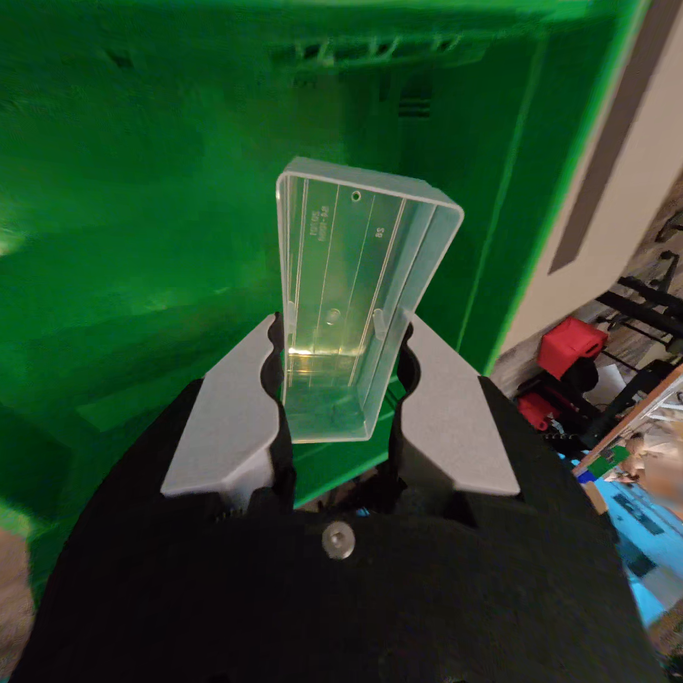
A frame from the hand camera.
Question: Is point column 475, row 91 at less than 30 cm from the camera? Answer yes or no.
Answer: yes

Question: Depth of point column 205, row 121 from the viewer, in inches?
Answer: 5.2 in

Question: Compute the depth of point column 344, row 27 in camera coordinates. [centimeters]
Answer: 7.0 cm

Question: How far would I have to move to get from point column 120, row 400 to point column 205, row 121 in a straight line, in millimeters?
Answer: 178 mm

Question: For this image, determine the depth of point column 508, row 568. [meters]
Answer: 0.046 m

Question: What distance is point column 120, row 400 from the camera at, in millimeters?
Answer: 195 mm

